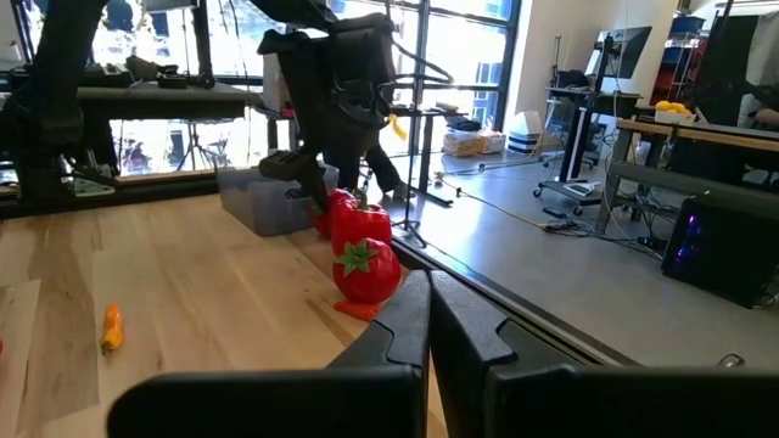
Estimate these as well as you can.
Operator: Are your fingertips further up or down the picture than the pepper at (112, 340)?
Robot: up
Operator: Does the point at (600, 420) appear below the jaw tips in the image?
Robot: yes
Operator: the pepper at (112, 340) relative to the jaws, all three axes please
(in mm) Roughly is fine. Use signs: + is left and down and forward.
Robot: (249, 152, 173)
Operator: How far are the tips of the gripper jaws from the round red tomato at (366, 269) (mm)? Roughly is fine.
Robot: 281
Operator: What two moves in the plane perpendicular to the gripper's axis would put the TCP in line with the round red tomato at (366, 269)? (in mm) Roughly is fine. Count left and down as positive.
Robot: (41, 125)
